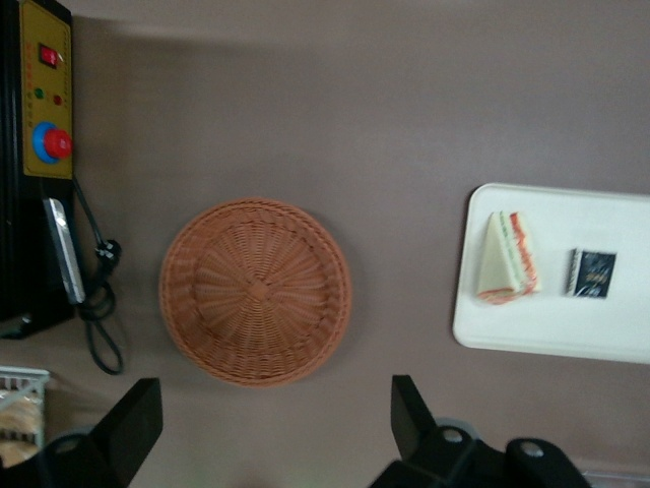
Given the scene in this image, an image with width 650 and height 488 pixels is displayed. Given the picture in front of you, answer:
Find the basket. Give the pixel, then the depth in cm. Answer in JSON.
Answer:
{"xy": [256, 291], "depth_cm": 64.6}

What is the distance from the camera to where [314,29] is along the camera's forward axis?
60.1 cm

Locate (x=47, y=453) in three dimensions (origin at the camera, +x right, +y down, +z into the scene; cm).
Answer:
(-7.1, 5.1, 9.9)

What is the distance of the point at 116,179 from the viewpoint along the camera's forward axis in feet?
2.09

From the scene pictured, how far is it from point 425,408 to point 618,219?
66.6cm

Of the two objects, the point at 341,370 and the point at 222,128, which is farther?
the point at 341,370

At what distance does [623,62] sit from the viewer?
1.946 feet

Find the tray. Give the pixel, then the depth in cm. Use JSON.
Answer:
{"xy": [548, 325], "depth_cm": 64.4}

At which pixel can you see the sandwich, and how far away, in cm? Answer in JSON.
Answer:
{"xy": [506, 259], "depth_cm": 60.6}

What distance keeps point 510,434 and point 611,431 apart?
16.8 cm

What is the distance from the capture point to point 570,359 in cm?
65.0

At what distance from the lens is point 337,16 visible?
0.60 metres

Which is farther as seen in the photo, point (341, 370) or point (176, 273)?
point (341, 370)

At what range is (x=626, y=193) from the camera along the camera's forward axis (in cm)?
61.5

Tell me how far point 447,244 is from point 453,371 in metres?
0.21

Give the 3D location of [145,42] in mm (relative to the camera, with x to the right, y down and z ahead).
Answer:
(-284, -323, 611)

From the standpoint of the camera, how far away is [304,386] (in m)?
0.67

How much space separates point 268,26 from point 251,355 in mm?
521

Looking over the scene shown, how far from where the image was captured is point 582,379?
65.3 centimetres
